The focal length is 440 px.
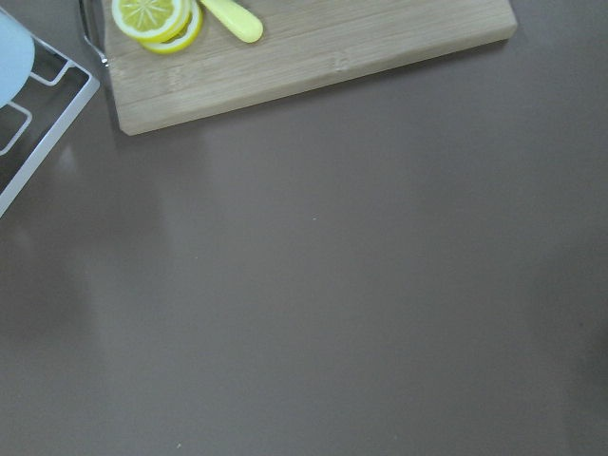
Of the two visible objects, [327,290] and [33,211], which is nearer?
[327,290]

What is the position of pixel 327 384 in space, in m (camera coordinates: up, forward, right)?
(-0.106, 0.306, 0.016)

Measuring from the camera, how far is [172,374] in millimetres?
316

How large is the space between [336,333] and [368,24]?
0.22m

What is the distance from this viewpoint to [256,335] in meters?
0.31

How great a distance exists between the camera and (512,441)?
0.29 meters

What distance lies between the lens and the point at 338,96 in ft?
1.08

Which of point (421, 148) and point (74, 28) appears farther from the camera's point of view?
point (74, 28)

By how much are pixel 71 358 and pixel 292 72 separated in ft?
0.86

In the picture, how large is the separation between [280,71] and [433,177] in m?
0.13

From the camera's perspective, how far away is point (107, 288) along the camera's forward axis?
328 mm

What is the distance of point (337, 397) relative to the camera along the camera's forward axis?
0.999 ft

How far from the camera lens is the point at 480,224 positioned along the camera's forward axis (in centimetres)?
31.0

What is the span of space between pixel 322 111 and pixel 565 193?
0.18 meters

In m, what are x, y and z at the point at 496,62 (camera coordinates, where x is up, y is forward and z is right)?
(0.123, 0.323, 0.140)

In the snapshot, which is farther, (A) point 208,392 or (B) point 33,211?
(B) point 33,211

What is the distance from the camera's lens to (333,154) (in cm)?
32.4

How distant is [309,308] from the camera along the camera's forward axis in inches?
12.31

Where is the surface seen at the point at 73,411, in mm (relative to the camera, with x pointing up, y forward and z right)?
(-131, 319, -167)

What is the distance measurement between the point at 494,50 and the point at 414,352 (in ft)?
0.74

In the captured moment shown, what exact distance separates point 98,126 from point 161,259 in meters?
0.12
